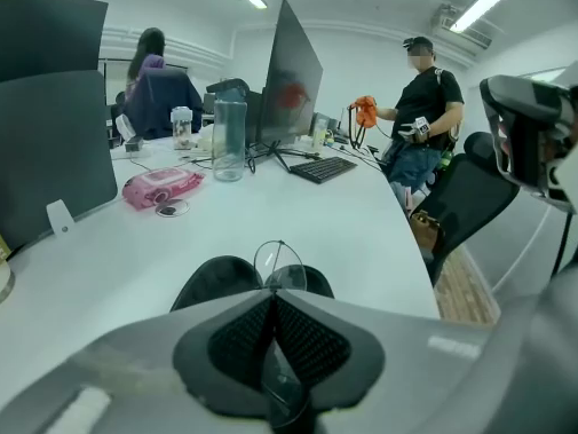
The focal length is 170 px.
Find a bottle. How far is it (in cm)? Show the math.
Pixel: (229, 132)
Endpoints: (227, 180), (230, 102)
Apparent size = √((230 − 227)² + (180 − 102)²) = 78 px
Physical size ≈ 19.2 cm
Depth = focal length × physical size / apparent size = 170 × 19.2 / 78 = 41.8 cm
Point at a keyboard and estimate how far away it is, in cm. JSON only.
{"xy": [321, 171], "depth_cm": 58.9}
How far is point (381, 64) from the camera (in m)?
2.048
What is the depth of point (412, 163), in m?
0.779
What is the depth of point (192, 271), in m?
0.201
